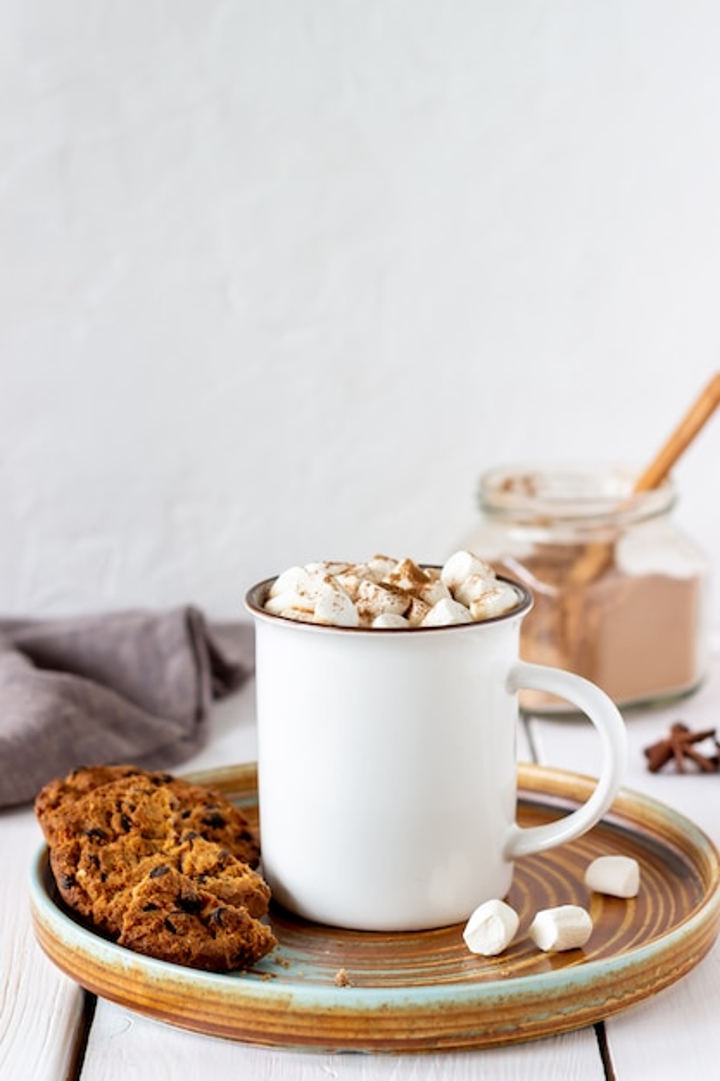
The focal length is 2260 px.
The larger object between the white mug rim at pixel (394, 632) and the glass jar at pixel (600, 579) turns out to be the glass jar.
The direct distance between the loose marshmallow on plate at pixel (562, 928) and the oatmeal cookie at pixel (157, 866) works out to 11.9 centimeters.
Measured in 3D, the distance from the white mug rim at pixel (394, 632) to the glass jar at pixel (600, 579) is 31.2 centimeters.
